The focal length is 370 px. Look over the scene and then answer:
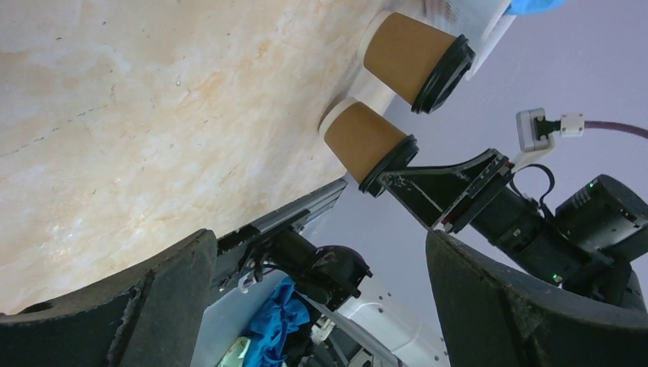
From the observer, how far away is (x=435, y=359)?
20.20 inches

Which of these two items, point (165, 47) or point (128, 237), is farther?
point (128, 237)

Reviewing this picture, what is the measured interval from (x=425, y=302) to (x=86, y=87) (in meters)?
0.837

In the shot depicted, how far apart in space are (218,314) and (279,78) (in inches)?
17.35

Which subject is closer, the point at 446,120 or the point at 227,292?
the point at 227,292

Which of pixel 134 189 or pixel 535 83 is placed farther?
pixel 535 83

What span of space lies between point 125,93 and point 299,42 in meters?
0.149

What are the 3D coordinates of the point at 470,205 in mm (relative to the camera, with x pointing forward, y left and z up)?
(381, -151, -23)

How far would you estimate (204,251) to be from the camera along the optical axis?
5.20 inches

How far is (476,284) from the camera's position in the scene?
0.325 feet

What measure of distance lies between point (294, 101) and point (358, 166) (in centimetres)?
11.0

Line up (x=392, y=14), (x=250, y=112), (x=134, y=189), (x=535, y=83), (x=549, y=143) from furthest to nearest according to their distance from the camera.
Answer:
(x=535, y=83), (x=392, y=14), (x=549, y=143), (x=250, y=112), (x=134, y=189)

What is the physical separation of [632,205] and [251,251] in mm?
421

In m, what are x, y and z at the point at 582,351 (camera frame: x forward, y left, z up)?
(0.059, -0.042, -0.027)

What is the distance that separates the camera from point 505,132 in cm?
72.7

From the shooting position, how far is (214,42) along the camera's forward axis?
20.5cm

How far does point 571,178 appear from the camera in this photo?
2.285 feet

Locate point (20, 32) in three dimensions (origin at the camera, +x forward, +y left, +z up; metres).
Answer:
(0.122, 0.103, 0.051)

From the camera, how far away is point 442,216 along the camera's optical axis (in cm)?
38.8

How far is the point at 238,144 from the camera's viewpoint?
30.5 cm

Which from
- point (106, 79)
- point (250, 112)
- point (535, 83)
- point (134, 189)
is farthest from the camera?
point (535, 83)

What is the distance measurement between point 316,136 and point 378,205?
1.421 feet

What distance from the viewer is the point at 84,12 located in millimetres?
136
